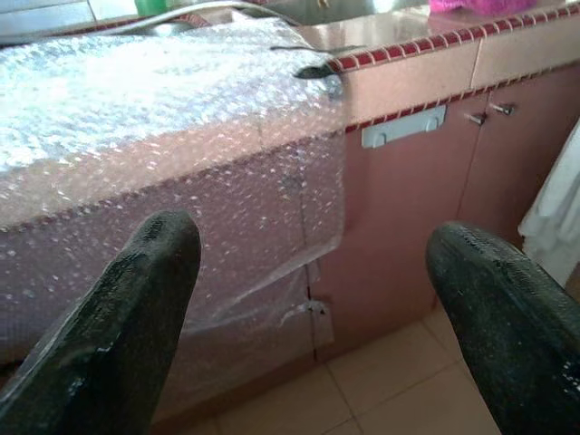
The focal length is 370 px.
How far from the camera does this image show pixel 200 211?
39.8 centimetres

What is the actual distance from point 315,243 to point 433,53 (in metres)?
0.272

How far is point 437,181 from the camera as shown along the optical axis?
2.103 ft

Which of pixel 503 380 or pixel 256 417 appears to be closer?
pixel 503 380

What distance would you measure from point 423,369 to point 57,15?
3.640 ft

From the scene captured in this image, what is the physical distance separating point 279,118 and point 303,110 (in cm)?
2.5

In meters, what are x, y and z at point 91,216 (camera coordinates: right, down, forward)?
(-0.195, 0.000, 0.355)

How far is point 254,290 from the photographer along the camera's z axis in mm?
537

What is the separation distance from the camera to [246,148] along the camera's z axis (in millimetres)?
365

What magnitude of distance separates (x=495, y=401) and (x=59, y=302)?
0.471 m

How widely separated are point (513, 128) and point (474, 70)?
24.2cm

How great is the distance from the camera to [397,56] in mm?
397

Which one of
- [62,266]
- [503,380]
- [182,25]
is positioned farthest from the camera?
[182,25]

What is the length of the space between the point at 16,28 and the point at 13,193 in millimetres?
605

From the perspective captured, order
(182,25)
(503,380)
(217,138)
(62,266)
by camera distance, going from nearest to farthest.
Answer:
(503,380), (217,138), (62,266), (182,25)

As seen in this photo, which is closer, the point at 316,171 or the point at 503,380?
the point at 503,380

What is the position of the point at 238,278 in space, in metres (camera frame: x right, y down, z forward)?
(-0.071, 0.086, 0.500)

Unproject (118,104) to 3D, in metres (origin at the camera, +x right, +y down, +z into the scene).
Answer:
(-0.153, -0.099, 0.322)

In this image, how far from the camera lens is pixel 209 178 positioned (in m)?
0.374

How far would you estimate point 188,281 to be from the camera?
0.093m

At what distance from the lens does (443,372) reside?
86.9 centimetres

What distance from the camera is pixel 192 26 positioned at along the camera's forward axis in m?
0.678
